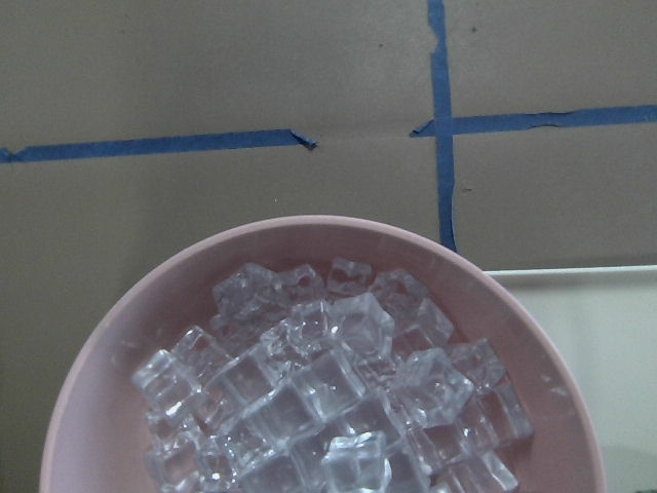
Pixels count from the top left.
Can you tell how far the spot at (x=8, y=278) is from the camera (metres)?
0.292 metres

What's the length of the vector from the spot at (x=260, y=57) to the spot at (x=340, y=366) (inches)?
7.6 inches

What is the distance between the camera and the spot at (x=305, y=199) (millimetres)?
281 millimetres

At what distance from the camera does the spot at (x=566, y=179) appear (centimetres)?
27.0 centimetres

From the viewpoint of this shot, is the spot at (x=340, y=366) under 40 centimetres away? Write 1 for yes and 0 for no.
1

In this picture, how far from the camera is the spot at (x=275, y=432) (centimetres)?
20.6 centimetres

